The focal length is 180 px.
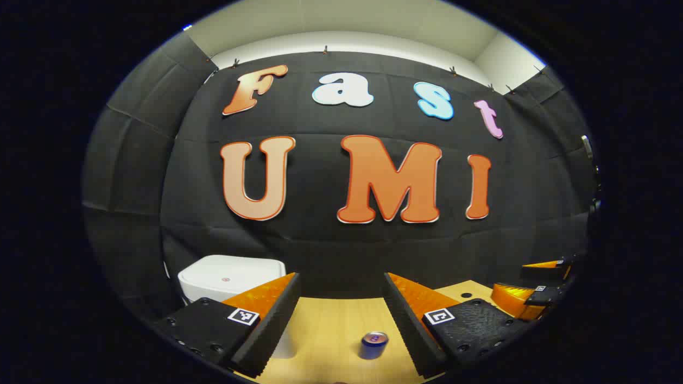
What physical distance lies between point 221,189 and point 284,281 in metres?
0.64

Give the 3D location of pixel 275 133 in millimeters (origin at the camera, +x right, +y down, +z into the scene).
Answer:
(-248, -249, 589)

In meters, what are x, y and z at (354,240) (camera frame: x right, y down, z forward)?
(0.046, 0.190, 0.571)

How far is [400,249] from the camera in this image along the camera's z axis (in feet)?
1.90

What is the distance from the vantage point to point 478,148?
579 millimetres

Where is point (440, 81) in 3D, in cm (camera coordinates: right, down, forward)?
(50.7, -64.6, 60.6)

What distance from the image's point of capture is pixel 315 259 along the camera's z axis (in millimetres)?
574

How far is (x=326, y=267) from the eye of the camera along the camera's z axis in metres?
0.58

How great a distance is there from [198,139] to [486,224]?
1393 mm

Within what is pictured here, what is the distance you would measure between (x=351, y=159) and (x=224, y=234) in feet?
1.93

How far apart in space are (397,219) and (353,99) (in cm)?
54.9

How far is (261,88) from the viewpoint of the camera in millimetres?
623

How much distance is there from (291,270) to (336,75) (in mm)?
946

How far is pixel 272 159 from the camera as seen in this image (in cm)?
55.8

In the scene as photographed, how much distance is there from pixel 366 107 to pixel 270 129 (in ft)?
1.26

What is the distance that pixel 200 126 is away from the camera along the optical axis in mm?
568

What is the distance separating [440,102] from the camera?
0.59 meters

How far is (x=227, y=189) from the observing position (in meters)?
0.57
